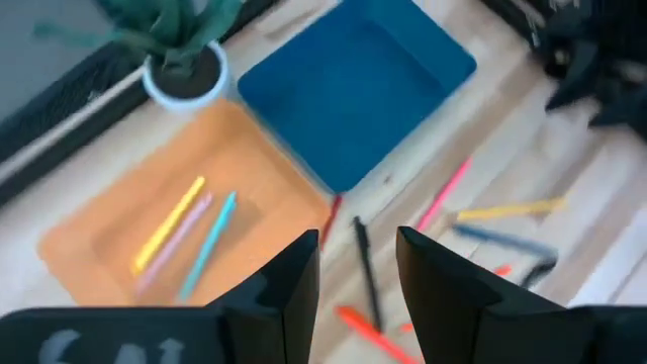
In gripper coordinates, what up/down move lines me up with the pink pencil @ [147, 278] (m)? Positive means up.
-0.180
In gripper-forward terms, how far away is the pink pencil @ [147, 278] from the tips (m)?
0.227
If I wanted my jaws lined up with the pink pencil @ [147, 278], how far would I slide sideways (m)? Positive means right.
-0.224
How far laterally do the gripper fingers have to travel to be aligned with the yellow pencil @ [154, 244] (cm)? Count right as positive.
-21.9
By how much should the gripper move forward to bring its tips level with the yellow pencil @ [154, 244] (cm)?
24.7
